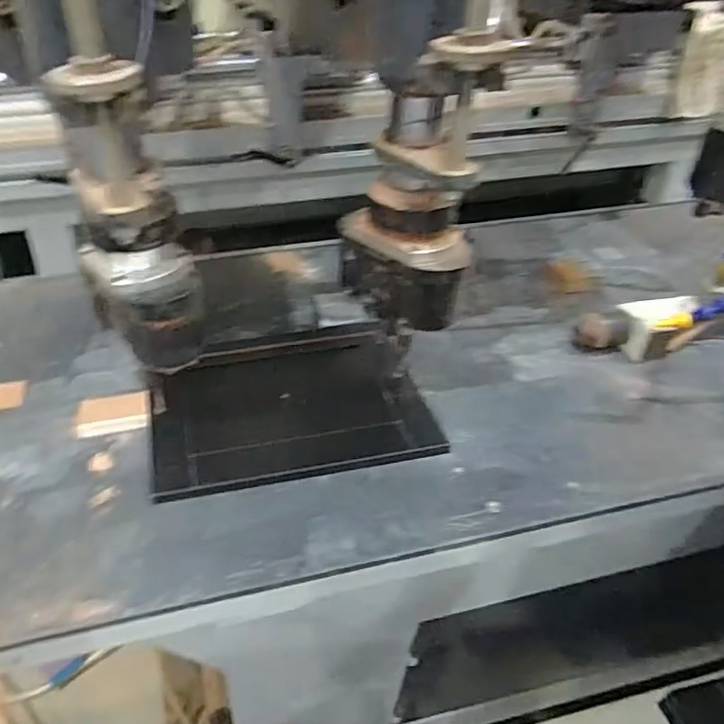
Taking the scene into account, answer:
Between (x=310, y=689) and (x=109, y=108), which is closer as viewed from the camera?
(x=109, y=108)

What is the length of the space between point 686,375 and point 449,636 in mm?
626

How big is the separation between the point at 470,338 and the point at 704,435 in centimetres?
26.0

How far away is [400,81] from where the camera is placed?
481 millimetres

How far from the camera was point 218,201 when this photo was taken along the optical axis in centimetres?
84.3

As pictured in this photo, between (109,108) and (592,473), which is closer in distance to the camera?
(109,108)

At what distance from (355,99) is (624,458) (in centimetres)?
52.6

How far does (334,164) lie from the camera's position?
78.0cm

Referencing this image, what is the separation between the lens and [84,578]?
0.461m

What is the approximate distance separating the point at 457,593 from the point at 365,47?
58.6 centimetres

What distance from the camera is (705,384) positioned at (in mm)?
707

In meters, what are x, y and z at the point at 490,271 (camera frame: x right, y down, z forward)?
(0.182, -0.132, 0.886)

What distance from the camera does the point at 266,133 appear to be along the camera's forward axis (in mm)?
762

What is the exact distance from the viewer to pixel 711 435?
656 millimetres

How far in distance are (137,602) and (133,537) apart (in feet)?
0.203

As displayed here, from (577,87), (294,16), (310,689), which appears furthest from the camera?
(577,87)

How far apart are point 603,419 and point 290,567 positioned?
14.28 inches

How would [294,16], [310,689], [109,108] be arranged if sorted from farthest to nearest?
1. [310,689]
2. [294,16]
3. [109,108]

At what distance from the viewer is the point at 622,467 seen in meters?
0.608

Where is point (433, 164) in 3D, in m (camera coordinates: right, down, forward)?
(0.055, -0.158, 0.482)

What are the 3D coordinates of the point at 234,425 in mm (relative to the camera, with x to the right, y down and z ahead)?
(-132, 65, 595)

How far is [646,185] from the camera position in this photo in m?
1.090
